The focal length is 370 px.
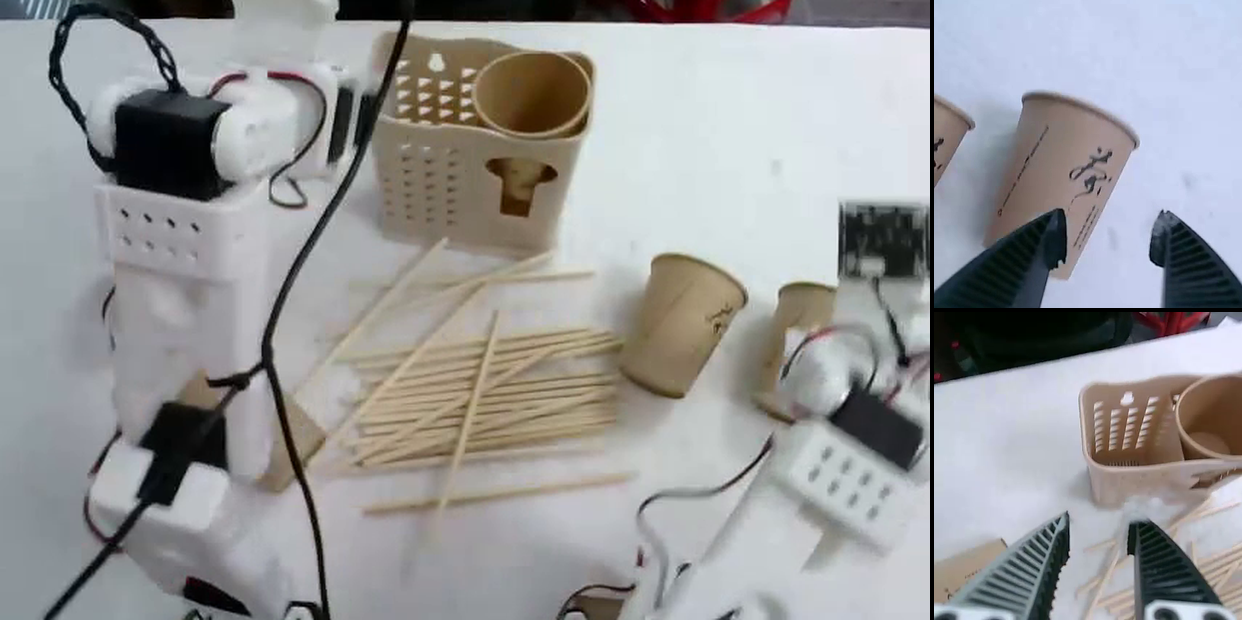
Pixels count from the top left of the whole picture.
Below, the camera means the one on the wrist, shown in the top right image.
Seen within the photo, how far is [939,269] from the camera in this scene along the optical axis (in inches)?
8.56

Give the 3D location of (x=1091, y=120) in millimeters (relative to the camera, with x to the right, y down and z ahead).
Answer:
(2, -17, 183)

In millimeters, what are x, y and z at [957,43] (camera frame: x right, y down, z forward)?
(-86, -73, 240)

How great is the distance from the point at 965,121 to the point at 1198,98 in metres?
0.197

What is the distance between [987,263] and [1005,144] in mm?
150

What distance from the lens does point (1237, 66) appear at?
325 millimetres

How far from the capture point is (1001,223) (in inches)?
7.43

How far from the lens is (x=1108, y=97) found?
0.274 m

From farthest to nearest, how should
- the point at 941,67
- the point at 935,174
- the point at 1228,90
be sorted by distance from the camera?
the point at 1228,90 > the point at 941,67 > the point at 935,174

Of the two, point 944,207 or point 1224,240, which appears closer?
point 944,207

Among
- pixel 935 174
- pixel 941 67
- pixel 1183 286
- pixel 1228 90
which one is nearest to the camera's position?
pixel 1183 286

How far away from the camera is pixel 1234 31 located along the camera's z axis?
0.329 metres

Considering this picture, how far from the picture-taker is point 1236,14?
33.4 centimetres

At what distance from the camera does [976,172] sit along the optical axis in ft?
0.763

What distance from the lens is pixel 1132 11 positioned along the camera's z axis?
0.966 feet

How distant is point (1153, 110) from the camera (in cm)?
28.7

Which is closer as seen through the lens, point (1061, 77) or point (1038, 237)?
point (1038, 237)

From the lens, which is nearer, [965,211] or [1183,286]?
[1183,286]

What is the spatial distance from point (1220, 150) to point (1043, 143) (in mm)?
177

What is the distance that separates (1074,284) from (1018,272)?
0.158 meters

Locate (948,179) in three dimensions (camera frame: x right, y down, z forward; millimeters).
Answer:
(-87, 16, 226)

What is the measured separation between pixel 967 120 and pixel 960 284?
105 mm

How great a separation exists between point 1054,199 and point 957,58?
12.3cm
